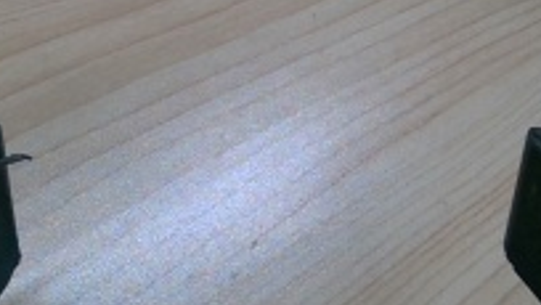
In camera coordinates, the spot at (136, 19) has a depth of 16.6 cm.
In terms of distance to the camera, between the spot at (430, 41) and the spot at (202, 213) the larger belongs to the spot at (430, 41).
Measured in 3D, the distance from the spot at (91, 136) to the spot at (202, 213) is 3.4 cm.
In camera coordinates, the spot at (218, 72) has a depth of 16.4 cm.
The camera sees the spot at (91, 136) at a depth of 14.1 cm.
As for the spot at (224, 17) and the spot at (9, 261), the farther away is the spot at (224, 17).
